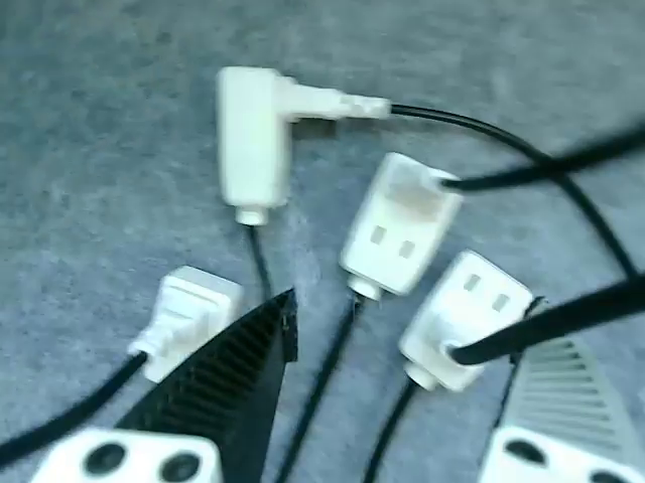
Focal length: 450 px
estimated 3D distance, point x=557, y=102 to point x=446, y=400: 0.130 m
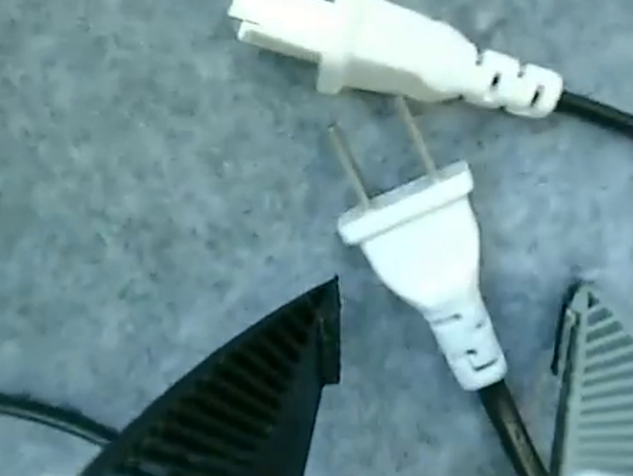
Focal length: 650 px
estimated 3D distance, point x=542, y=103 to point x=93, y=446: 0.104 m
